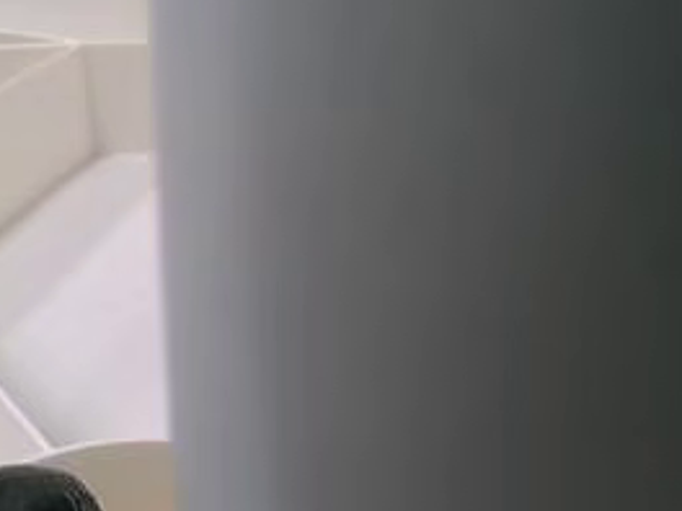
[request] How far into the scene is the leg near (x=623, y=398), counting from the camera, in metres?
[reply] Its depth is about 0.050 meters.
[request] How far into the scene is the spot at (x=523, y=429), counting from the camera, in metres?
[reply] Its depth is about 0.054 meters.
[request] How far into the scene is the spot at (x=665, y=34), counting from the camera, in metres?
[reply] Its depth is about 0.049 meters.
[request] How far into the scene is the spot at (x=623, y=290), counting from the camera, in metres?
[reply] Its depth is about 0.050 meters.
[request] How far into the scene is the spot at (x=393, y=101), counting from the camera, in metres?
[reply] Its depth is about 0.077 meters.
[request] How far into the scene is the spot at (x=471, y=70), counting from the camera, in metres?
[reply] Its depth is about 0.067 meters.
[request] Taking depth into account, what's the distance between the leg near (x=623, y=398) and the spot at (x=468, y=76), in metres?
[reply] Straight line: 0.025 meters.
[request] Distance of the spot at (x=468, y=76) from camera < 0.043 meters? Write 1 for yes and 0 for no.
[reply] 0
